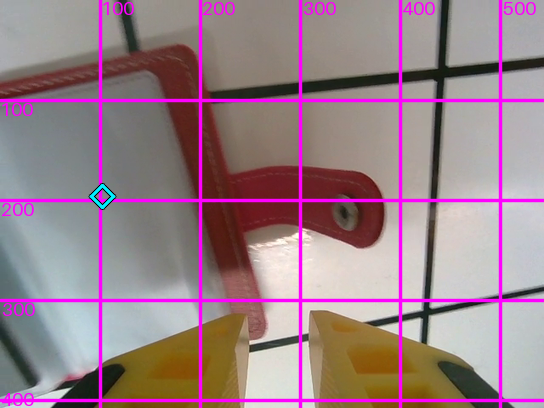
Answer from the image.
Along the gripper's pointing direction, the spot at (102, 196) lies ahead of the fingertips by 2.6 cm.
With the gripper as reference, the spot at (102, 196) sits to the left.
